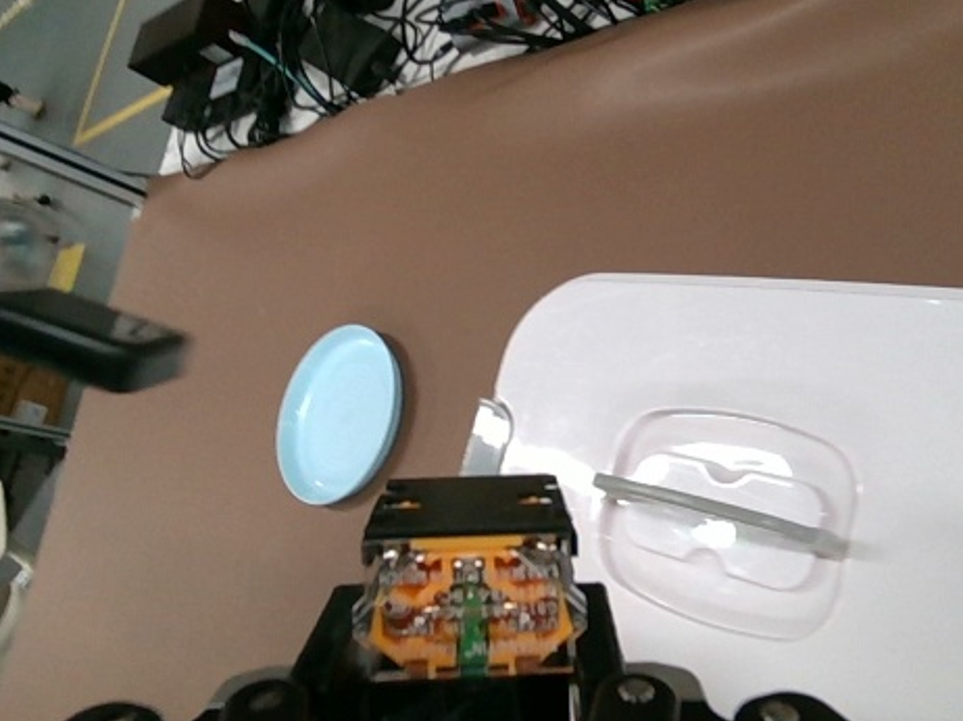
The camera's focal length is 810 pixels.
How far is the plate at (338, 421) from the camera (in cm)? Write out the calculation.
Real span ~ 18.2 cm
Opposite edges: (305, 502), (373, 331)
Span in pixels = sqrt((373 - 305)**2 + (502 - 331)**2) = 184 px
Depth = focal length * real span / span in pixels = 810 * 18.2 / 184 = 80.1 cm
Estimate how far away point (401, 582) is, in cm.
12.4
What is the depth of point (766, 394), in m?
0.381
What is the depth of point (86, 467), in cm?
117.2
